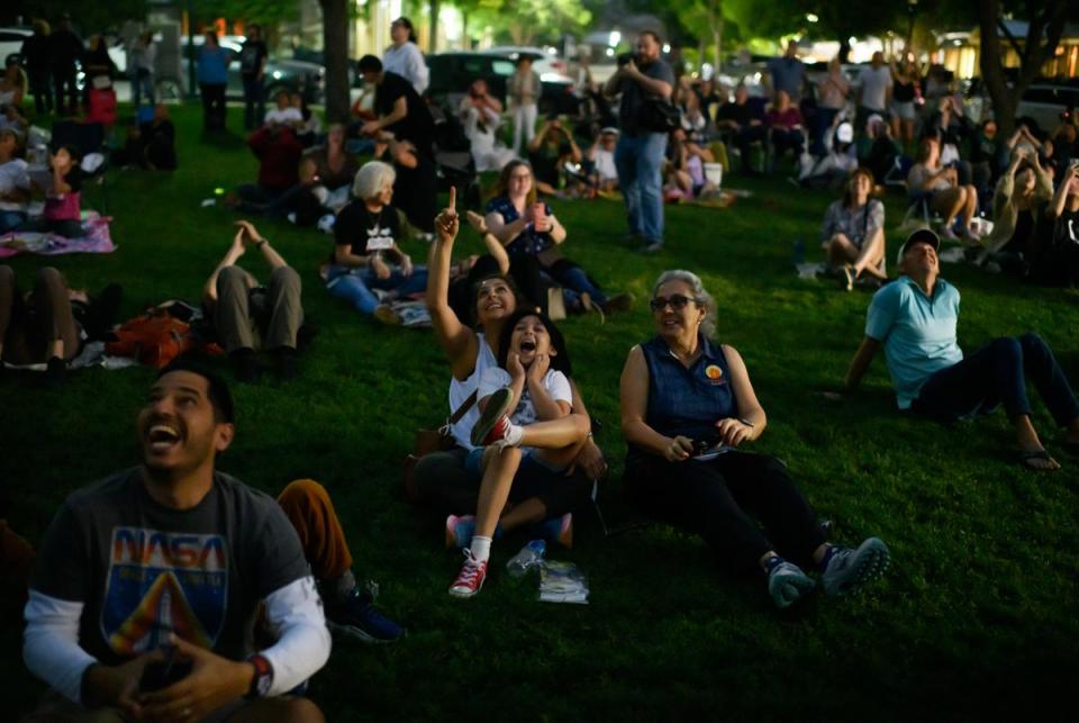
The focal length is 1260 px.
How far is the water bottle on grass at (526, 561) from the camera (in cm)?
550.0
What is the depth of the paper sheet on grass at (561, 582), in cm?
532.4
